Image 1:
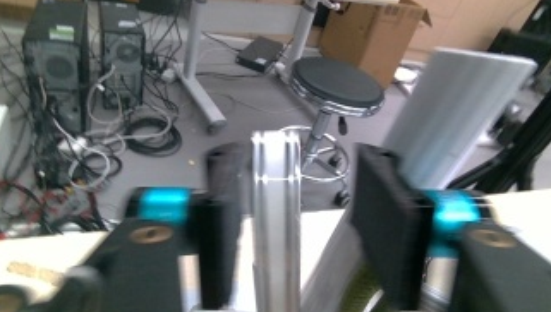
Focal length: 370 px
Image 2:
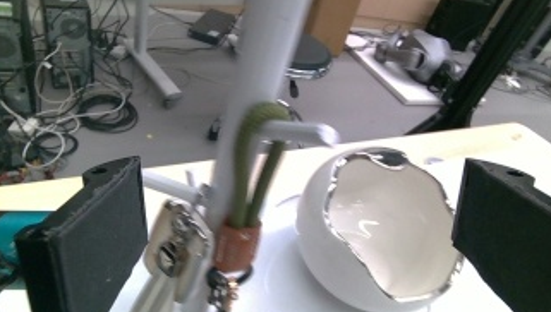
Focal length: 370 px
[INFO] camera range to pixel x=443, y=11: 3.0 metres
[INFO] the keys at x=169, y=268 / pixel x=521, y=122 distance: 2.8 metres
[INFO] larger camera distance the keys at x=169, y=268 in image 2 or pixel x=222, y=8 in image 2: pixel x=222, y=8 in image 2
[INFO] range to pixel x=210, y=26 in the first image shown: 1.7 metres
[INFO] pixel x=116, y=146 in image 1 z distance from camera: 1.4 metres
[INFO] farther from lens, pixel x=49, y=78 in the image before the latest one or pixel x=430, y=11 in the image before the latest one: pixel x=430, y=11 in the image before the latest one
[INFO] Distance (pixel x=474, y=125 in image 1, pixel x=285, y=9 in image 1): 1.9 metres
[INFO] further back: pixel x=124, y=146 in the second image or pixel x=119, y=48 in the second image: pixel x=119, y=48 in the second image
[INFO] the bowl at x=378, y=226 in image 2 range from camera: 0.3 metres
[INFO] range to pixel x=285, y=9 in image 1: 1.8 metres
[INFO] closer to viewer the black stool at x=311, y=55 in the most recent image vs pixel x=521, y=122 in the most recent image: the black stool at x=311, y=55 in the most recent image
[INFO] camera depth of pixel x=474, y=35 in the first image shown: 3.0 metres
